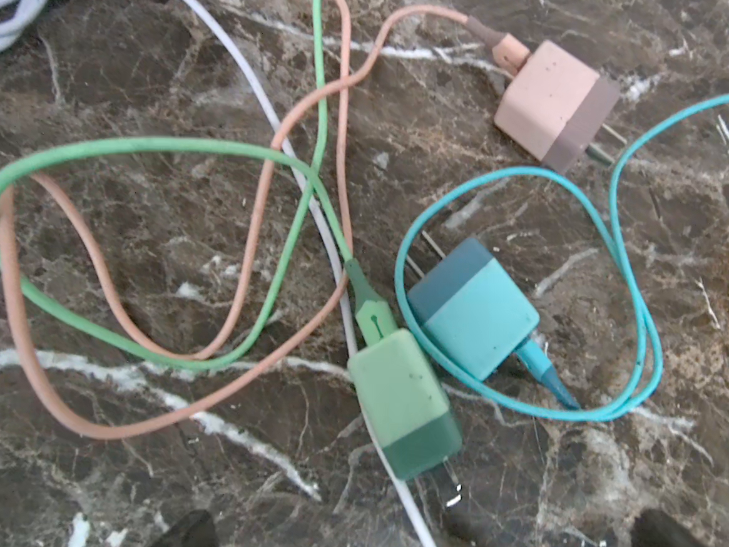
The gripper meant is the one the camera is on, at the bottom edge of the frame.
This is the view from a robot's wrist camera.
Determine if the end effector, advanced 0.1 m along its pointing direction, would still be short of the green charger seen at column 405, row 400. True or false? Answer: false
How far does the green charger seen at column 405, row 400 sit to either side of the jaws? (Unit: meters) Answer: Approximately 0.005 m left.
